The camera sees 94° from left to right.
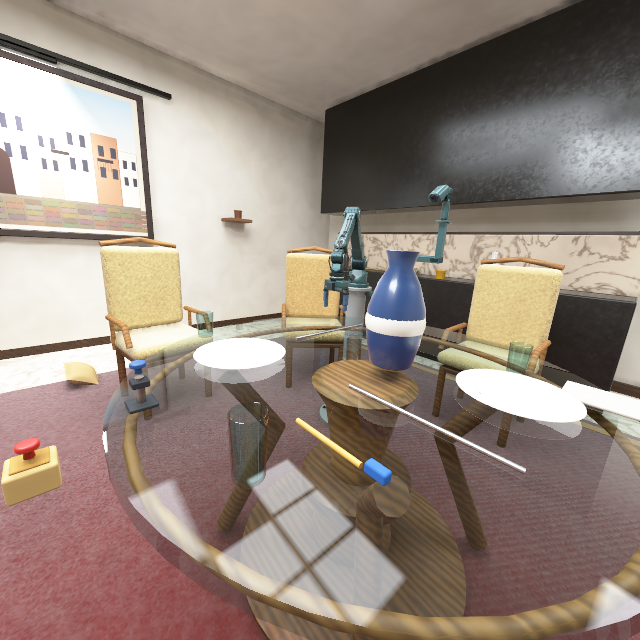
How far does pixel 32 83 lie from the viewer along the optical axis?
2.405 meters

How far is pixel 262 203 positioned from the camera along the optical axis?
4.119 m

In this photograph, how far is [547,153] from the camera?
7.755ft

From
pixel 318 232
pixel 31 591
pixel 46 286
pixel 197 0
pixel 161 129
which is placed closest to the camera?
pixel 31 591

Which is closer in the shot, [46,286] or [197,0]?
[197,0]

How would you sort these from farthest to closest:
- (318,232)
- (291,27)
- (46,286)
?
(318,232)
(46,286)
(291,27)

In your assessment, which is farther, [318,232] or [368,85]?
[318,232]

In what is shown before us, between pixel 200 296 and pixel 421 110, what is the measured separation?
3.285 m

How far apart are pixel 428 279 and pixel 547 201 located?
116.2 centimetres

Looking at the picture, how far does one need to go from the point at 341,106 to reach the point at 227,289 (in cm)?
280.7

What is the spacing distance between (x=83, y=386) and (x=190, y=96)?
3173 mm

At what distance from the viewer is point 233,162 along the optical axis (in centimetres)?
373.0

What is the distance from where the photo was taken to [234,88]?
355.4cm

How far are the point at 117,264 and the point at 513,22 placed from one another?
11.816 feet

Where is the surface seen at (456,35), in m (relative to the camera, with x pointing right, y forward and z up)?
(1.197, 2.580, 2.495)

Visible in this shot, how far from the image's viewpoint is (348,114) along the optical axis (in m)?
3.726

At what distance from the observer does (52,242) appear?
275.0 centimetres

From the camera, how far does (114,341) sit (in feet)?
6.374

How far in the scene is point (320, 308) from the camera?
2680 millimetres

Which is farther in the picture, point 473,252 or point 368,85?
point 368,85

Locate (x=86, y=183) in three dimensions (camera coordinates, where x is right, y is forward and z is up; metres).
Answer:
(-2.187, 2.756, 1.279)

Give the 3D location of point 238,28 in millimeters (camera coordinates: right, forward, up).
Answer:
(-728, 2630, 2605)

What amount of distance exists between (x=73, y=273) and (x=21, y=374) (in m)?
1.023
